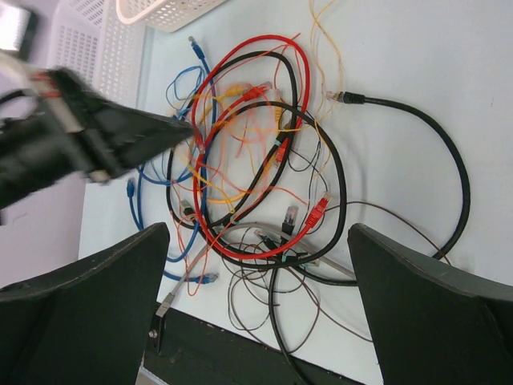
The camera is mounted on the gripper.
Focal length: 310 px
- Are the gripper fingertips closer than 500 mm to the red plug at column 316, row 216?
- yes
